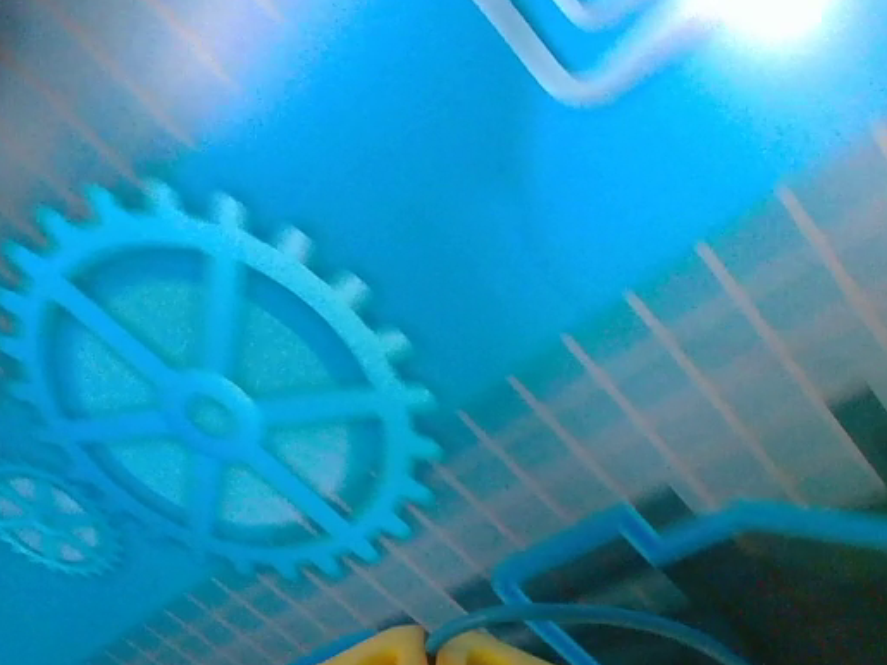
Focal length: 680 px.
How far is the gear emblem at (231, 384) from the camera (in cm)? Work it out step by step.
True size ≈ 25.6 cm
Edges: (18, 289), (413, 465)
Size in pixels = √((413 − 18)² + (465 − 289)²) = 432 px
Depth = focal length × true size / size in pixels = 680 × 25.6 / 432 = 40.3 cm
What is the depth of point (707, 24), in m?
0.25
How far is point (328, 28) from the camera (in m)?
0.28
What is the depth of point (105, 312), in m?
0.39
